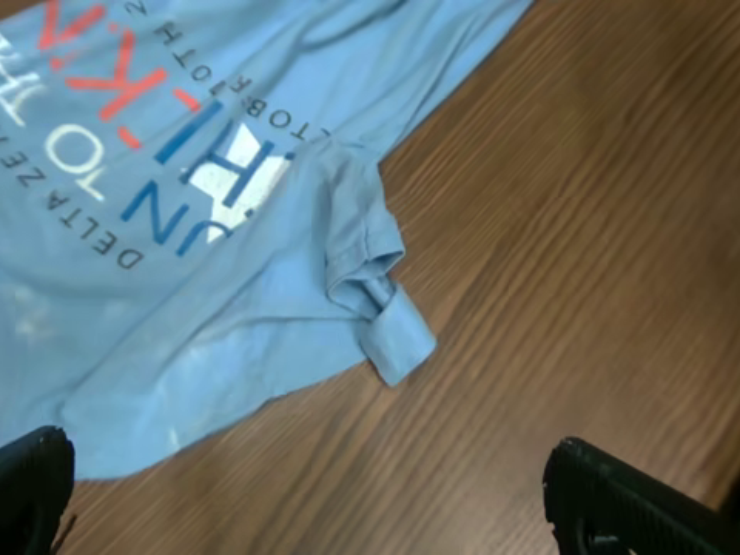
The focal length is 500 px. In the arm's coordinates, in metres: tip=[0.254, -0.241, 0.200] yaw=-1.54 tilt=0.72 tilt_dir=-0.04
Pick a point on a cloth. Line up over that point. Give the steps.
Cloth: at (97, 164)
Where the gripper would land: (289, 428)
Offset right in the picture ≈ -0.130 m
Offset up in the picture ≈ 0.167 m
Picture right, in the arm's axes = (cos(yaw), sin(yaw)) = (cos(-1.54), sin(-1.54)) = (0.031, -1.000)
Picture up, in the arm's axes = (-sin(yaw), cos(yaw)) = (1.000, 0.031)
Move = offset right × picture right + offset up × picture up = -0.130 × (0.031, -1.000) + 0.167 × (1.000, 0.031) = (0.163, 0.135) m
Goal = tip + move = (0.254, -0.241) + (0.163, 0.135) = (0.417, -0.106) m
Distance to move = √(0.163² + 0.135²) = 0.212 m
Already lined up (within 0.02 m)? 0.212 ≥ 0.02, so no
